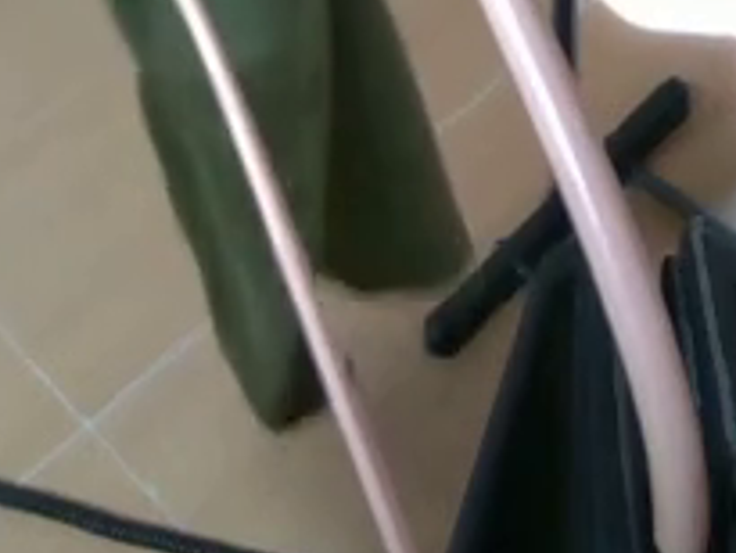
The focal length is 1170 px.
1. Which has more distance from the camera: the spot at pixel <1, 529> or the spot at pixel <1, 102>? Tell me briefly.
Looks like the spot at pixel <1, 102>.
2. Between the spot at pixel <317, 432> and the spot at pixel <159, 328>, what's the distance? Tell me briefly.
About 18.8 centimeters, straight-line.
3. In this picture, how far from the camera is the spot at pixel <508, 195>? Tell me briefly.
Somewhere near 116.0 centimeters.
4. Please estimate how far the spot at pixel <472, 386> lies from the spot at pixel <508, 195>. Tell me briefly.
Around 20.6 centimeters.
